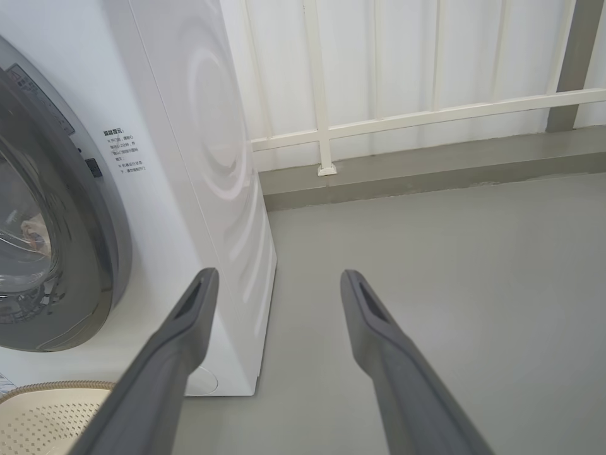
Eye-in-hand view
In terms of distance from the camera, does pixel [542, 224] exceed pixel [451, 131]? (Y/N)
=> N.
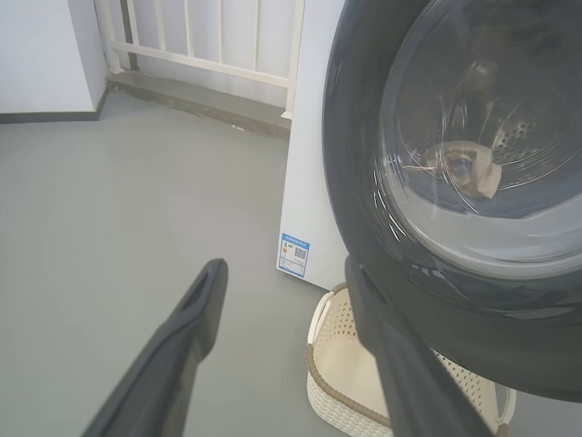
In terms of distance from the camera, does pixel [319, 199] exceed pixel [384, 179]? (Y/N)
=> Y.
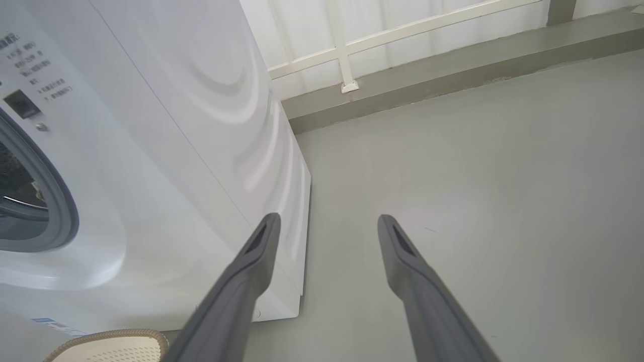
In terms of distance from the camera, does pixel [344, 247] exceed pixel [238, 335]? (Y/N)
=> Y.
